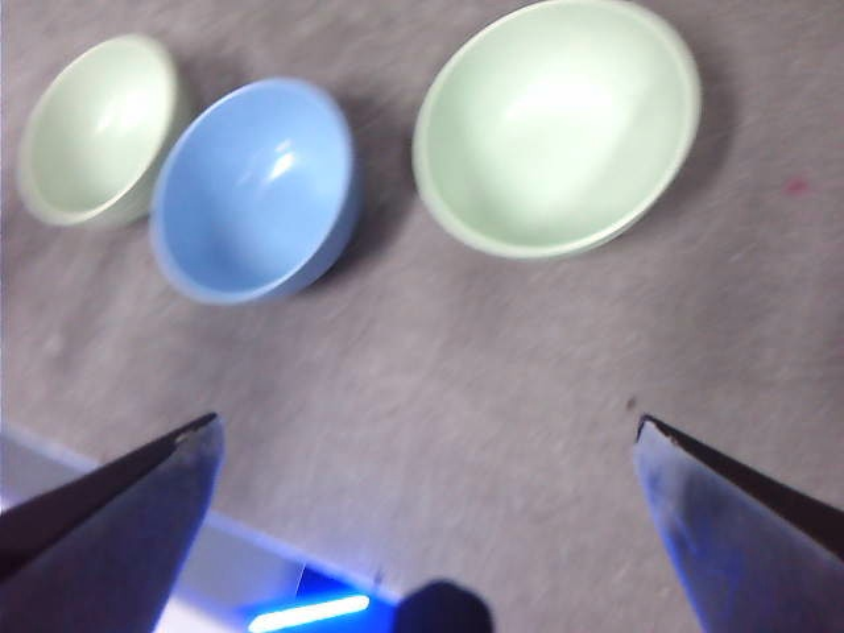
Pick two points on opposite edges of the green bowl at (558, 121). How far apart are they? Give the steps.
Real size ≈ 13.9 cm
Edges: (416, 129), (695, 129)
Size in the image = 695 - 416 = 279 px
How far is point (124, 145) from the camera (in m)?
0.457
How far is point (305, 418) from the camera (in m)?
0.363
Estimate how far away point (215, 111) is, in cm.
38.0
